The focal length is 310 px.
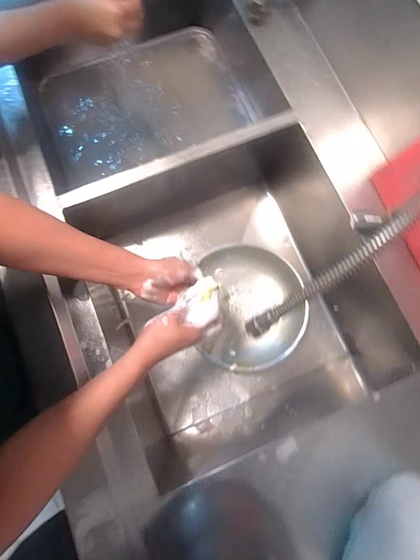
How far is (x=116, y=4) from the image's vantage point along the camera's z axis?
38.9 cm

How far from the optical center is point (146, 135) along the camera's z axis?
2.137 feet

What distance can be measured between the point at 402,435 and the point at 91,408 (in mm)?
466

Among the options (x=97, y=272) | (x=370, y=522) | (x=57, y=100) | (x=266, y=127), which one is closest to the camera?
(x=97, y=272)

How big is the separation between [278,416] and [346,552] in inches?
9.38

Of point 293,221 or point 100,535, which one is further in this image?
point 293,221

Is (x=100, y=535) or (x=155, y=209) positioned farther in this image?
(x=155, y=209)

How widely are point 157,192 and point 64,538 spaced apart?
4.204ft

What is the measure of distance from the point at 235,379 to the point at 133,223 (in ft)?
1.35

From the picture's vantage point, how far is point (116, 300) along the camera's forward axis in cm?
66.9

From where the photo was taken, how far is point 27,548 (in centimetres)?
111.5

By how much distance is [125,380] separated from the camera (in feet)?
1.25

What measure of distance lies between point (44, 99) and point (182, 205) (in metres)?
0.39

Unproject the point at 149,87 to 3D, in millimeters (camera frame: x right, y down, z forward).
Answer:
(-144, -451, 668)

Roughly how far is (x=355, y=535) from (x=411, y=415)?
0.634 ft

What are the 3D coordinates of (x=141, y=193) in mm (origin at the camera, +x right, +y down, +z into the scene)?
(-157, -196, 657)

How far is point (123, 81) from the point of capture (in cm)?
66.8

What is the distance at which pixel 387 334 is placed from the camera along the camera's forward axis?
0.67m

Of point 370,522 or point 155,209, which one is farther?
point 155,209

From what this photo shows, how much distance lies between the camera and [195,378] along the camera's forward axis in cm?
68.8

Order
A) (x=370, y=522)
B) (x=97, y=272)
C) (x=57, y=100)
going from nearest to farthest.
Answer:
(x=97, y=272) < (x=370, y=522) < (x=57, y=100)

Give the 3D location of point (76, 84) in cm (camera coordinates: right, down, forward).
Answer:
(-31.1, -45.3, 65.0)

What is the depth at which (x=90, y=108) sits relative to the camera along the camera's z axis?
65.2 cm
